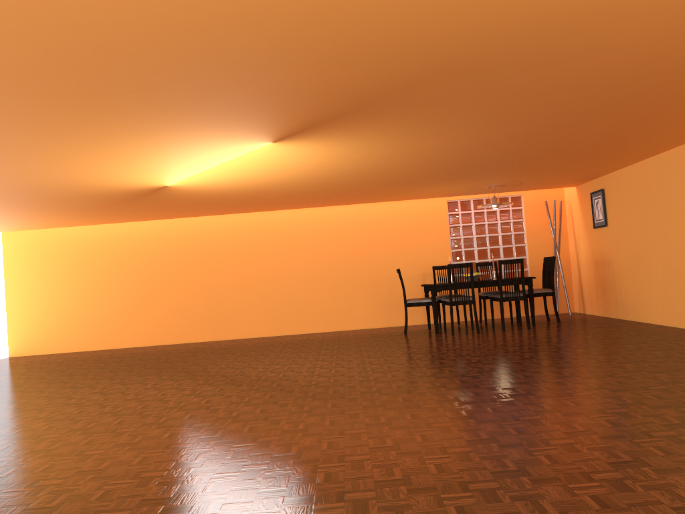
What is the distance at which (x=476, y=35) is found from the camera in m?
2.50

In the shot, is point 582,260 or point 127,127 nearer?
point 127,127

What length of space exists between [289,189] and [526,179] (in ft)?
9.21

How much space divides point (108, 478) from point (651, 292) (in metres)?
5.70

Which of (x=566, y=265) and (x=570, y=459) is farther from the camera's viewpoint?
(x=566, y=265)

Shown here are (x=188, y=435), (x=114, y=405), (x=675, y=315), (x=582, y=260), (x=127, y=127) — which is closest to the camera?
(x=188, y=435)

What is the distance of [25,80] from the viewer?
2607mm

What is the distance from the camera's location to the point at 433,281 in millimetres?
7862

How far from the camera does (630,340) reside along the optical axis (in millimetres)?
5138

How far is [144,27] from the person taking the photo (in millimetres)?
2182

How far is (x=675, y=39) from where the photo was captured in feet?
8.99

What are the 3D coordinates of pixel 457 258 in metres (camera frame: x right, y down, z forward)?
(1.63, 0.01, 8.39)

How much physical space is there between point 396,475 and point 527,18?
1.85 m

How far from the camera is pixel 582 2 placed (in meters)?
2.26

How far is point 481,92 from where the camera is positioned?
3316mm

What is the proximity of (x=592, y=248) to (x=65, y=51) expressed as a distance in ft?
22.4

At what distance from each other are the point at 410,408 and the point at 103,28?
234cm

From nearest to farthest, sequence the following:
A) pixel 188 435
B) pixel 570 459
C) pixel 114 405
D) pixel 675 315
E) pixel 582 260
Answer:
pixel 570 459 → pixel 188 435 → pixel 114 405 → pixel 675 315 → pixel 582 260

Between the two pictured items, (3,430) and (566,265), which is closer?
(3,430)

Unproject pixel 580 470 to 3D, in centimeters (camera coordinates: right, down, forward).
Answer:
(84, 75, 209)

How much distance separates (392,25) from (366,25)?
11cm

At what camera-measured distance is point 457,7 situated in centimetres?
221

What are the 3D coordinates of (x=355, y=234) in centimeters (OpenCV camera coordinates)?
(18, -32, 839)
